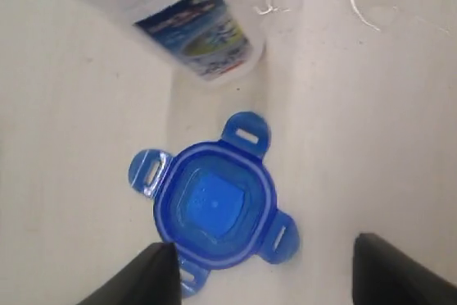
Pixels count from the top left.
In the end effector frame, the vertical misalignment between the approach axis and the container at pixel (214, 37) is 66 millimetres up.
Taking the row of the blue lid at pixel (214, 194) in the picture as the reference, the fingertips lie below it.
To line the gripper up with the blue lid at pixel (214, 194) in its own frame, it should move 34 millimetres left and 37 millimetres down.
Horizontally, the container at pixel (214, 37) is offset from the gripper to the left.
